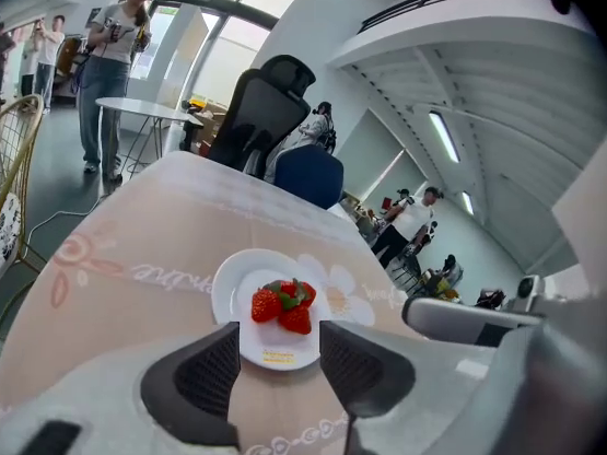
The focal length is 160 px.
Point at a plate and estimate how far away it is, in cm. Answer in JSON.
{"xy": [270, 346], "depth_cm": 15.0}
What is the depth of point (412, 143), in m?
3.230
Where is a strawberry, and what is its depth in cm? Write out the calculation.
Location: (296, 318)
Opposite edges: (279, 320), (310, 320)
Span in pixels = 310 - 279 = 31 px
Physical span ≈ 3.4 cm
Distance from the camera = focal length * physical span / span in pixels = 160 * 3.4 / 31 = 17.5 cm
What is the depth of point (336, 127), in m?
2.976
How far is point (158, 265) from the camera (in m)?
0.149
